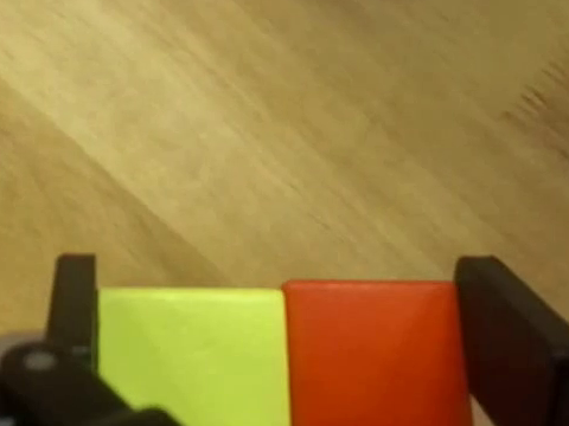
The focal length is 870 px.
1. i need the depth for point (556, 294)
21.7 centimeters
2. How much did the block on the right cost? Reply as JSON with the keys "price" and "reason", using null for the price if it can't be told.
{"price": null, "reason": "The photo doesn't show what the block cost."}
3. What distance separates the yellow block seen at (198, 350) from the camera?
16.0 centimeters
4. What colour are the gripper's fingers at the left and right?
Black or very dark
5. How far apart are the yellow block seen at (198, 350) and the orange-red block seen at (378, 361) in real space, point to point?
3.4 centimeters
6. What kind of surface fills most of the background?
It is a light brown surface with a wood grain.
